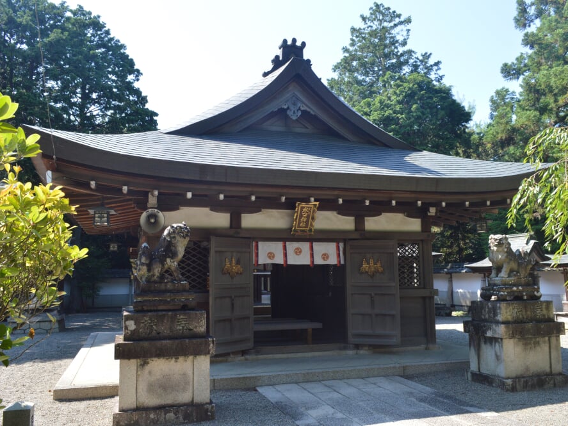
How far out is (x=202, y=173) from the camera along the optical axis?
7.40 meters

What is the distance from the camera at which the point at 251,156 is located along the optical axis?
879 cm

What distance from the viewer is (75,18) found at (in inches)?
1030

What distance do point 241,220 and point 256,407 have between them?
376 centimetres

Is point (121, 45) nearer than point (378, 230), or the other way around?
point (378, 230)

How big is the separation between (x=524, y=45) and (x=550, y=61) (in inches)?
140

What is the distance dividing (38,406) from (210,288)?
318 cm

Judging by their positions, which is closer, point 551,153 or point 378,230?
point 378,230

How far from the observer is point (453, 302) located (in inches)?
1044

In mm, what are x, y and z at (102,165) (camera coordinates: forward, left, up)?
(6725, 2787, 729)

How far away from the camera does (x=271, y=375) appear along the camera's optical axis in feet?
24.2

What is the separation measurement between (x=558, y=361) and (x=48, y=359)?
37.2 ft

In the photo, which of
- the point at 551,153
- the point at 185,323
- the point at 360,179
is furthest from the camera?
the point at 551,153

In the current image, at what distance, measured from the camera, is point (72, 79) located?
2412cm

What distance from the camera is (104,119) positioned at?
25.5 m

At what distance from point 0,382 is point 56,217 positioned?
7.72 m

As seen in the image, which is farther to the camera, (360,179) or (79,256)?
(360,179)

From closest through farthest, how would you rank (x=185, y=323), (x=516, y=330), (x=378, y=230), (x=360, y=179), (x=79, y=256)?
1. (x=79, y=256)
2. (x=185, y=323)
3. (x=516, y=330)
4. (x=360, y=179)
5. (x=378, y=230)

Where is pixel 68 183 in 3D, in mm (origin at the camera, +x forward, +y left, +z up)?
(6896, 3393, 465)

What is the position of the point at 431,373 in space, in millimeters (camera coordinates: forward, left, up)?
(8229, -2771, -3011)

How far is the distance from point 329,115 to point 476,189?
4120mm

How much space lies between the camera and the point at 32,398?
276 inches

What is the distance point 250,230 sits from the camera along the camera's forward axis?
887 centimetres
